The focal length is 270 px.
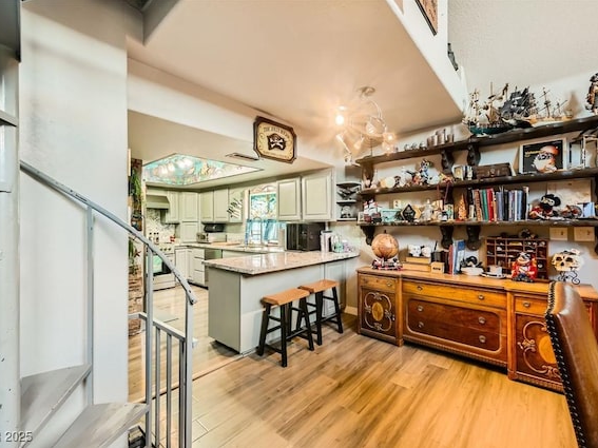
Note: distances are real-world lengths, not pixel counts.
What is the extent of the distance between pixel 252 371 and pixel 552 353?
2.38 metres

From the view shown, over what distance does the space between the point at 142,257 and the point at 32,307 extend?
2264 mm

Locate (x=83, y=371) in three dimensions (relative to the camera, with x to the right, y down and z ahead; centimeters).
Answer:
(-101, 69, 132)

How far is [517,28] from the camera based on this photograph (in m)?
2.25

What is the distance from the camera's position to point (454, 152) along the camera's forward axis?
2896mm

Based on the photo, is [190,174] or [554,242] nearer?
[554,242]

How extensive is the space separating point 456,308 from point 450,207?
3.37 feet

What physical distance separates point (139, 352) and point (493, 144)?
164 inches

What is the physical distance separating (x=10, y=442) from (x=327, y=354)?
7.33ft

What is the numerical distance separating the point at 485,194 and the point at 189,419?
2.83 metres

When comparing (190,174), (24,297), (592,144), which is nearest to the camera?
(24,297)

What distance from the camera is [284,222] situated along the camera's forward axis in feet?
16.0

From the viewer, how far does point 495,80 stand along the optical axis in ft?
8.53

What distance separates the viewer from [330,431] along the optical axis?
1.68 meters

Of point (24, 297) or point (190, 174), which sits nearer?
point (24, 297)

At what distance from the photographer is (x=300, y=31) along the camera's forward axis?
1553mm

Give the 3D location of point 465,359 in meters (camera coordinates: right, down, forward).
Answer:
(1.57, 1.28, 2.47)

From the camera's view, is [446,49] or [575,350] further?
[446,49]

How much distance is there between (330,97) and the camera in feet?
7.71

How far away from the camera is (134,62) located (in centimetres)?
189

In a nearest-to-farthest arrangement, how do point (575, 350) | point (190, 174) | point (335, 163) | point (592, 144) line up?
1. point (575, 350)
2. point (592, 144)
3. point (335, 163)
4. point (190, 174)

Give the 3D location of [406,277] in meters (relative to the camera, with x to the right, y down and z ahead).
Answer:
(1.12, 0.56, 2.76)

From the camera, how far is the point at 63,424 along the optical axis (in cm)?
135
